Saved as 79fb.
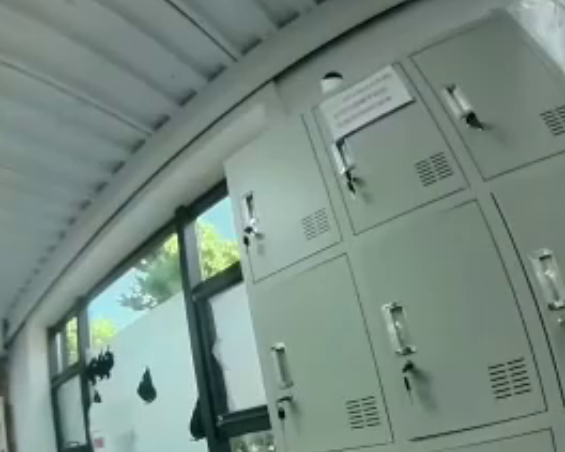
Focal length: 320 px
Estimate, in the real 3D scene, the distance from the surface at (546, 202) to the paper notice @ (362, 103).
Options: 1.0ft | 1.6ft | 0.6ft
1.6ft
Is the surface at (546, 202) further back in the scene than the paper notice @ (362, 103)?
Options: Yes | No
No
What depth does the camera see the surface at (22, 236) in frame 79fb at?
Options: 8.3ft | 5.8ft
8.3ft
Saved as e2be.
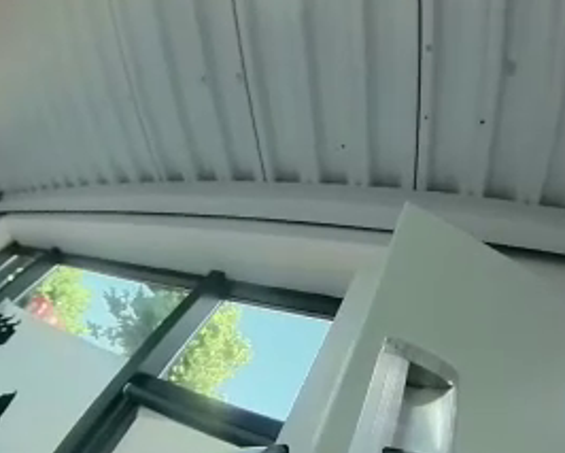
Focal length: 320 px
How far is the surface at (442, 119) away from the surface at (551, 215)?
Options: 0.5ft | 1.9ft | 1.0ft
1.9ft
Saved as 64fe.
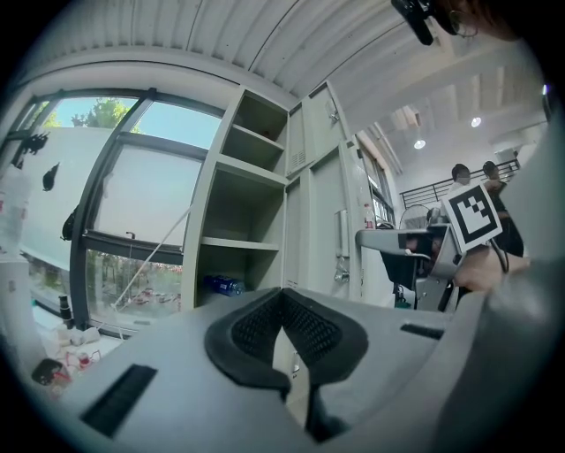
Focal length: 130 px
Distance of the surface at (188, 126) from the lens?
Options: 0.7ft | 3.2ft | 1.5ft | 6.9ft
3.2ft
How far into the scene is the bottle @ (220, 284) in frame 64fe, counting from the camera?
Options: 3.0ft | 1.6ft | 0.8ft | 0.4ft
1.6ft
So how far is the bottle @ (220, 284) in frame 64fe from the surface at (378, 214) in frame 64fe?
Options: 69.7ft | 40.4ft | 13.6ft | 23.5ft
13.6ft
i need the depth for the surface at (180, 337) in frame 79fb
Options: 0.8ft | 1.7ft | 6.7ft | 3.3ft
6.7ft
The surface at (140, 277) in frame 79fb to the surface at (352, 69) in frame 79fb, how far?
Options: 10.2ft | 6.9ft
6.9ft
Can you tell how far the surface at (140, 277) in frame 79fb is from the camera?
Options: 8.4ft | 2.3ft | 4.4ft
8.4ft
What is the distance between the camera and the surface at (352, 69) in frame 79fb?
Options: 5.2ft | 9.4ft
5.2ft
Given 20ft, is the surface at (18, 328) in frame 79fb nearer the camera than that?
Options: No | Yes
Yes
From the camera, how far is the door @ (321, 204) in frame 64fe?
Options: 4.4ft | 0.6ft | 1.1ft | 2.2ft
1.1ft
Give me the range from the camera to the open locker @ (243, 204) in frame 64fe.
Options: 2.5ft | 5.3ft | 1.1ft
2.5ft
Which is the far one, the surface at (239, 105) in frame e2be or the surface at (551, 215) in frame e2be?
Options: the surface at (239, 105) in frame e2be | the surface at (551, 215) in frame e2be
the surface at (239, 105) in frame e2be
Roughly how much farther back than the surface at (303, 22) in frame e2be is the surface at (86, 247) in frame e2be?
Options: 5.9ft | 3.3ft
3.3ft
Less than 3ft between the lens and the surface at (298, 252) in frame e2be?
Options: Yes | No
No
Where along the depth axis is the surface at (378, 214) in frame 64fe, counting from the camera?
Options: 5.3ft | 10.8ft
10.8ft
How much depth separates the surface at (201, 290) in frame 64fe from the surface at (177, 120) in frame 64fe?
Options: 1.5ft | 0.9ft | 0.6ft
1.5ft
